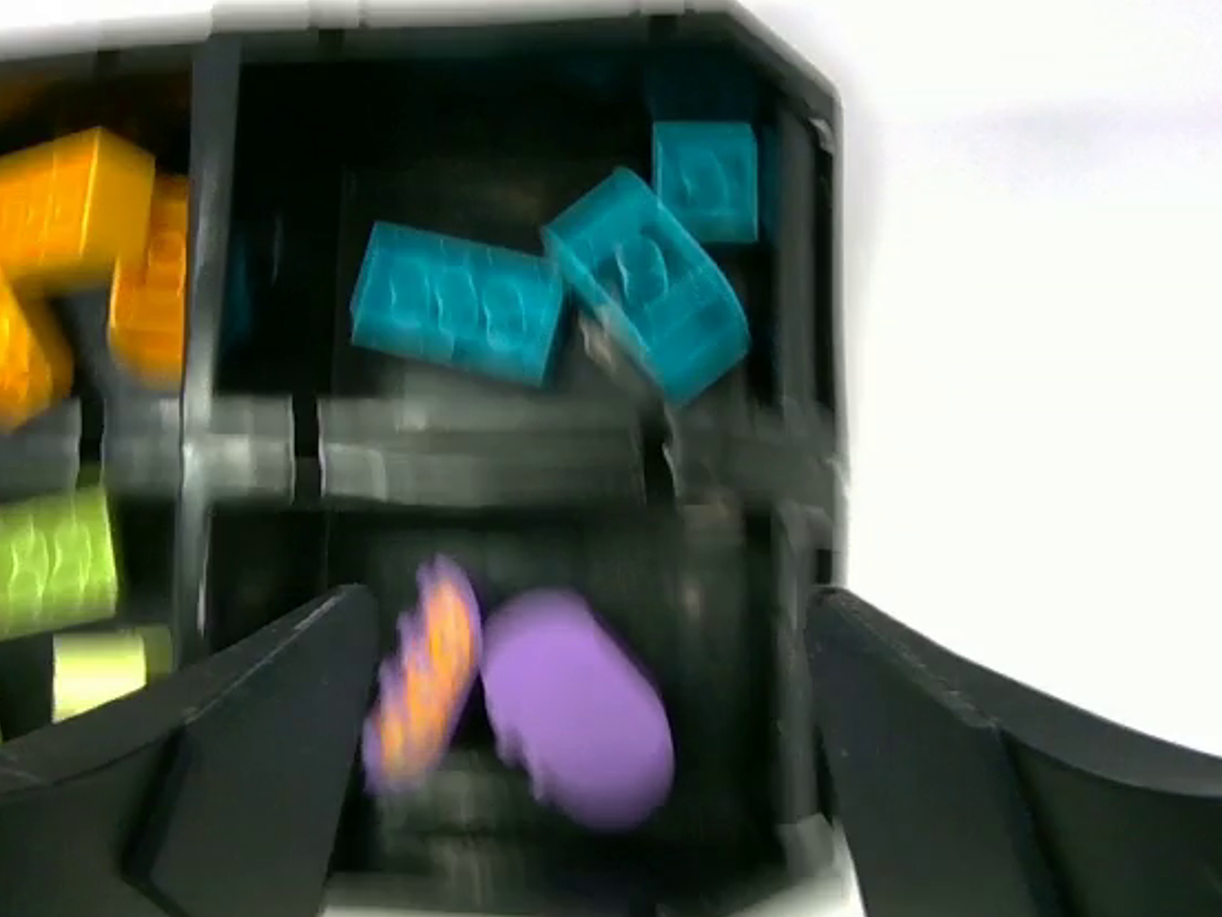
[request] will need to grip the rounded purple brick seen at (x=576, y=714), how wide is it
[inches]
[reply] 1.8 inches or so.
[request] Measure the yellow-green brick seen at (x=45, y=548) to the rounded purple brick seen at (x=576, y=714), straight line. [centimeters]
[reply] 18.9 centimeters or so.
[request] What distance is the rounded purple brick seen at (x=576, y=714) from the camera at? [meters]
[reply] Roughly 0.255 meters.
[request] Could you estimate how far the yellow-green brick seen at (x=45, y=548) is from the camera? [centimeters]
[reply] I'd estimate 29.2 centimeters.
